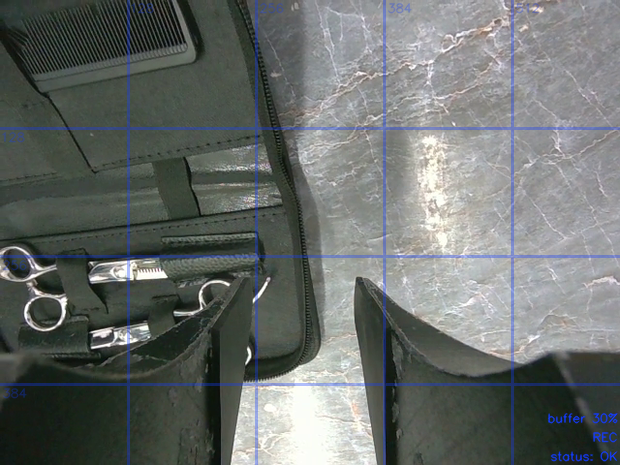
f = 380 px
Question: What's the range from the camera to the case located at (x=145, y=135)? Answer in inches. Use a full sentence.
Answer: The case located at (x=145, y=135) appears at a camera distance of 6.9 inches.

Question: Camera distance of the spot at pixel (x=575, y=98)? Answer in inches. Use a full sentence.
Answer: The range from the camera to the spot at pixel (x=575, y=98) is 6.1 inches.

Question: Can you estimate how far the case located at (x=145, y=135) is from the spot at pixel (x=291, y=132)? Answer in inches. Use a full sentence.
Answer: distance from the spot at pixel (x=291, y=132) to the case located at (x=145, y=135) is roughly 2.7 inches

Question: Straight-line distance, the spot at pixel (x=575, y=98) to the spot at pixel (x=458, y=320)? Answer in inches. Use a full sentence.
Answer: Measured in 3D, the distance from the spot at pixel (x=575, y=98) to the spot at pixel (x=458, y=320) is 4.5 inches.

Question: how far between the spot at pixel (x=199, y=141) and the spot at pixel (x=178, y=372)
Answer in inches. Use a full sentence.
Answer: The vector from the spot at pixel (x=199, y=141) to the spot at pixel (x=178, y=372) has a length of 5.2 inches.

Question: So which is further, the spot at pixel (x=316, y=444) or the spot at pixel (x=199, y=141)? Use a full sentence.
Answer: Measured from the camera, the farther of the spot at pixel (x=316, y=444) and the spot at pixel (x=199, y=141) is the spot at pixel (x=316, y=444).

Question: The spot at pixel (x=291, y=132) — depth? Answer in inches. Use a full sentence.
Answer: In camera coordinates, the spot at pixel (x=291, y=132) has a depth of 7.1 inches.

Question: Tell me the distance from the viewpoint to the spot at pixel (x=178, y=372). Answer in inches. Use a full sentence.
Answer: The spot at pixel (x=178, y=372) appears at a camera distance of 2.6 inches.

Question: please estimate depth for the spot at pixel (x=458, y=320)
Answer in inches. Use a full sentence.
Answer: In this image, the depth of the spot at pixel (x=458, y=320) is roughly 7.8 inches.

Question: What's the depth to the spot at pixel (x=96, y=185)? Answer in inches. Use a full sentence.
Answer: The depth of the spot at pixel (x=96, y=185) is 7.7 inches.

